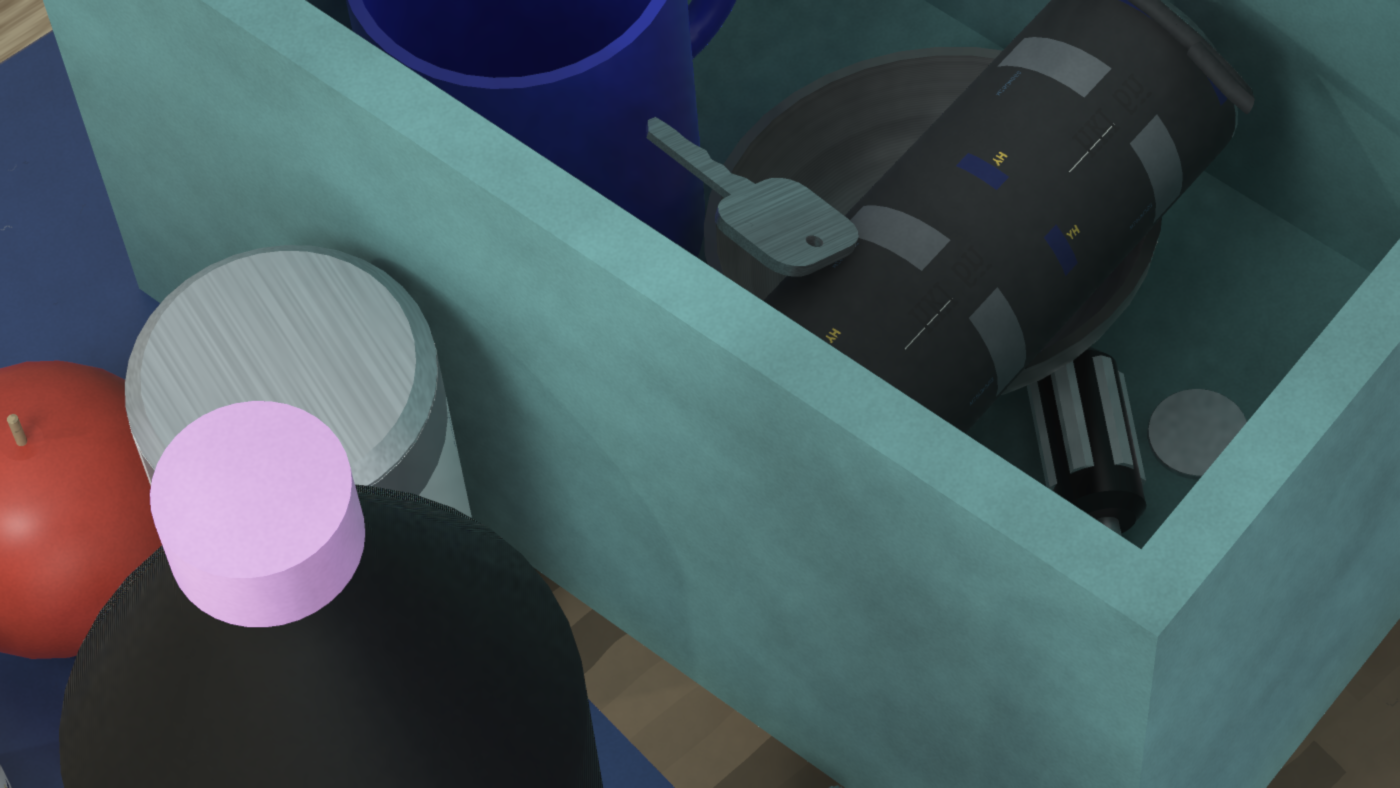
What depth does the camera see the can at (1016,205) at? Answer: 32.9 inches.
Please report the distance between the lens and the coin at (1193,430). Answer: 35.7 inches.
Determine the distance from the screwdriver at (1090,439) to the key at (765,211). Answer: 4.3 inches.
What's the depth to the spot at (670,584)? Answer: 33.4 inches.
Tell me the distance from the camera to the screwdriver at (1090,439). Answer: 34.8 inches.
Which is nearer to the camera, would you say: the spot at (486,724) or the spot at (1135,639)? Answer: The spot at (486,724).
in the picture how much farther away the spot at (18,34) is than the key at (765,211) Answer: 36.6 inches.
